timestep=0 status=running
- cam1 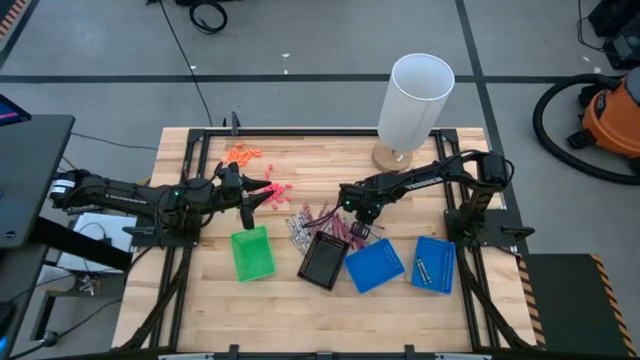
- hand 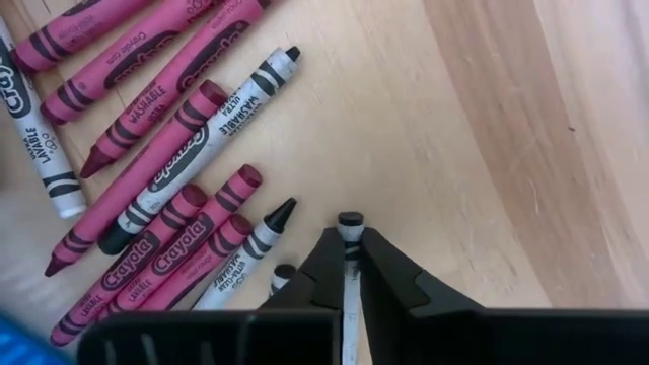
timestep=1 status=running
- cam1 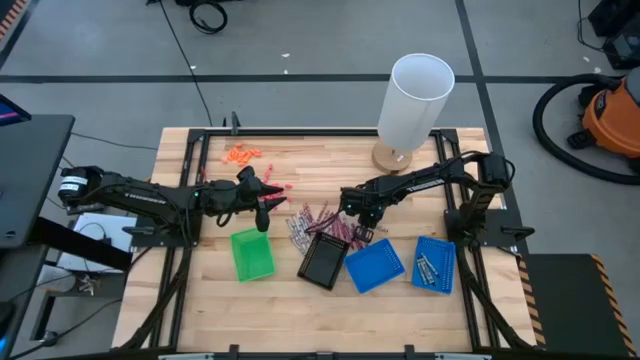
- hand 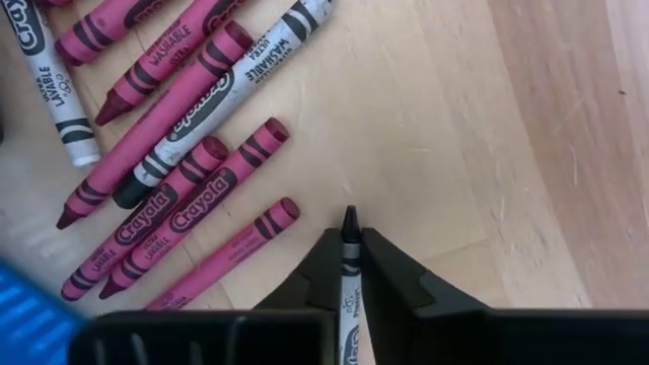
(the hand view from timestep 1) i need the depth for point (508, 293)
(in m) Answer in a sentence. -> I'd estimate 0.113 m.
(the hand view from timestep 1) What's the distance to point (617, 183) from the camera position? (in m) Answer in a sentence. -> I'd say 0.099 m.
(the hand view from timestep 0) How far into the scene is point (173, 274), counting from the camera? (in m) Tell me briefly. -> Close to 0.112 m.
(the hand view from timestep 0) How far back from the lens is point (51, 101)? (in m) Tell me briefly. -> Maybe 0.099 m.
